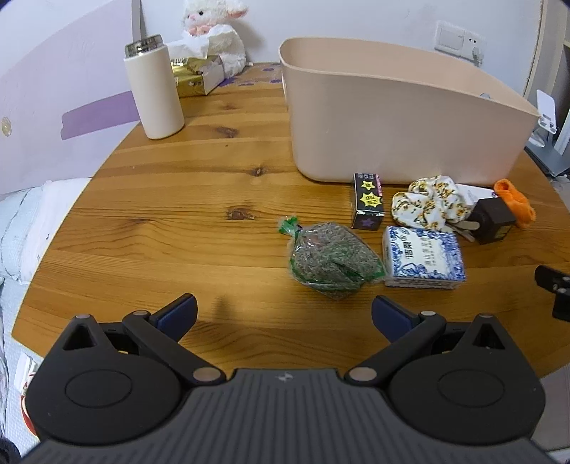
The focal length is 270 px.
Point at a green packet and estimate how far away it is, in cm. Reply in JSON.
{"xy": [329, 258], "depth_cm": 17.0}
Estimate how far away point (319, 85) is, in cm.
17.3
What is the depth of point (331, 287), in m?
0.173
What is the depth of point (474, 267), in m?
0.191
